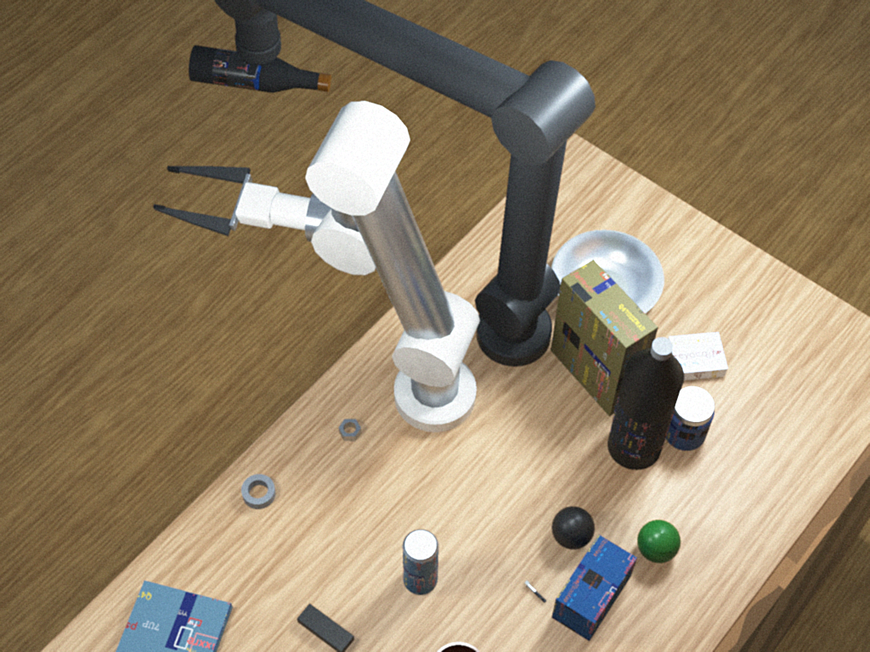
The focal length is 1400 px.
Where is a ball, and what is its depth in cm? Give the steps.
Pixel: (573, 527)
Opposite edges: (551, 527), (594, 527)
Size in pixels = 594 - 551 = 43 px
True size ~ 6.5 cm
Depth = focal length * true size / size in pixels = 1400 * 6.5 / 43 = 211.6 cm
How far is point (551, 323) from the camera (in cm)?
236.3
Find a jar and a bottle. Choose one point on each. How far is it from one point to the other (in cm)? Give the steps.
Jar: at (691, 419), depth ~ 219.1 cm
Bottle: at (236, 72), depth ~ 230.3 cm
Gap in the image plane ~ 92.1 cm
Depth gap = 230.3 - 219.1 = 11.2 cm
Distance = sqrt(gap in the image plane**2 + depth gap**2) = sqrt(92.1**2 + 11.2**2) = 92.8 cm
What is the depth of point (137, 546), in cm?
290.6
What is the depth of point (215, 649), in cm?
207.3
